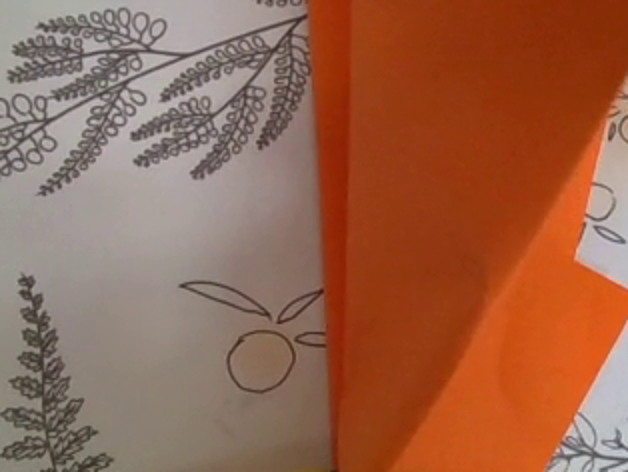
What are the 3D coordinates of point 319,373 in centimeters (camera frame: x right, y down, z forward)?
(0.1, 1.8, 10.1)

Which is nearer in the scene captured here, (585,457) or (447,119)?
(447,119)

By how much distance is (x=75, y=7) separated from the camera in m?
0.101

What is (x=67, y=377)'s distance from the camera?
0.096 meters

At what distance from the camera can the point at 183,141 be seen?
0.102 m

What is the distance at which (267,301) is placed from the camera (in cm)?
10.1

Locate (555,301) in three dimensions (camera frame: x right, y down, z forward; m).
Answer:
(0.033, 0.009, 0.106)

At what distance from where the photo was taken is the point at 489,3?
0.080 meters

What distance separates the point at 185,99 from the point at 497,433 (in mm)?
60

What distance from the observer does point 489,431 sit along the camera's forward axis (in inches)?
3.99

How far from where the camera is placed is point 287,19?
10.6 centimetres

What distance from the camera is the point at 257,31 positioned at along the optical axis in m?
0.105

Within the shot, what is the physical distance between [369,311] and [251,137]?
3.0cm

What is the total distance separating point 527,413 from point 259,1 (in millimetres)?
66

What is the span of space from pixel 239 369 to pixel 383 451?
2.3cm

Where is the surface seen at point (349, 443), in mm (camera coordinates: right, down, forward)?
(4, 23, 88)

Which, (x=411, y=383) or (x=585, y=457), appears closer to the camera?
(x=411, y=383)

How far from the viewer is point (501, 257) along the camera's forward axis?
0.254 feet

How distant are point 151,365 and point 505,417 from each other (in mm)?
46

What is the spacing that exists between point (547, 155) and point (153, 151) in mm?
51
